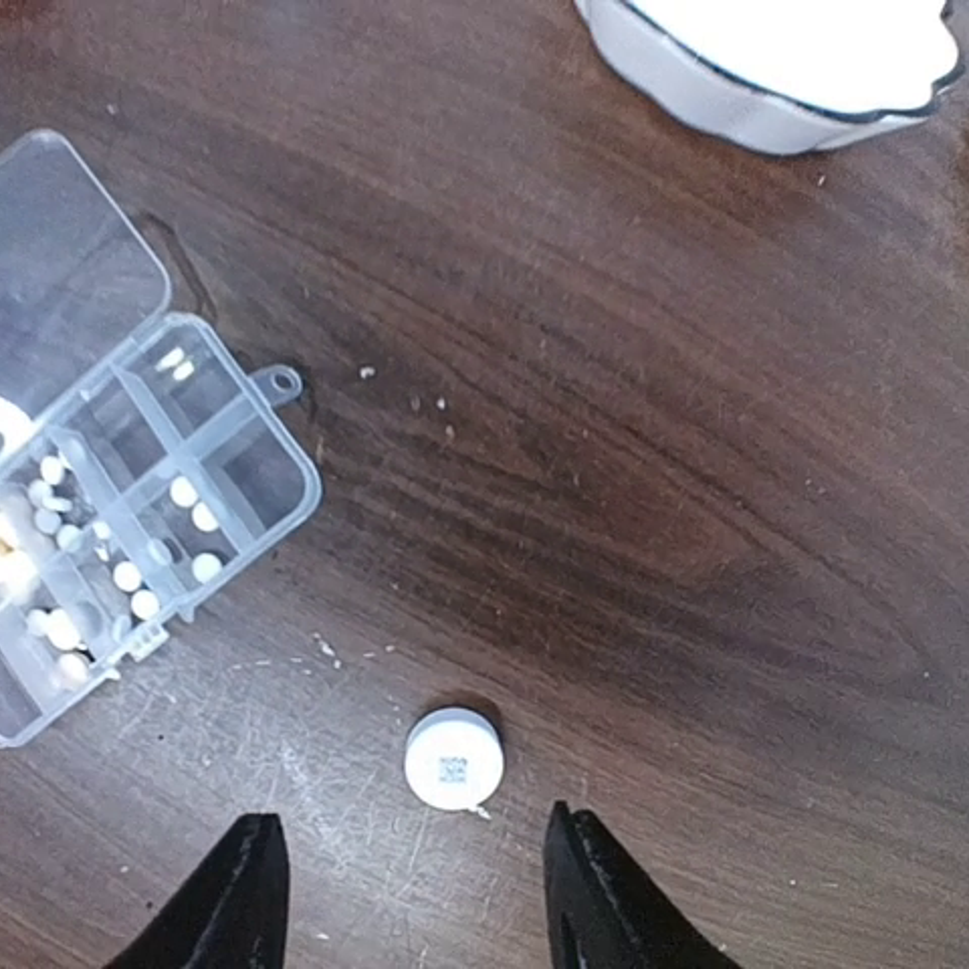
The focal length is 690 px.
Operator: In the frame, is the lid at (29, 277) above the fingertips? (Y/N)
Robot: Y.
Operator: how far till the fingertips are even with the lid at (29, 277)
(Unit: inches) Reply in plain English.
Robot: The along-axis distance from the fingertips to the lid at (29, 277) works out to 5 inches.
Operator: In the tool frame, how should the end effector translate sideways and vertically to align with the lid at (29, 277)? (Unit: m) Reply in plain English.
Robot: The sideways and vertical offset from the gripper's axis to the lid at (29, 277) is 0.12 metres left and 0.07 metres up.
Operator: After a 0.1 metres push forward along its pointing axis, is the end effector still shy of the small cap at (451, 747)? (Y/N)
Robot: N.
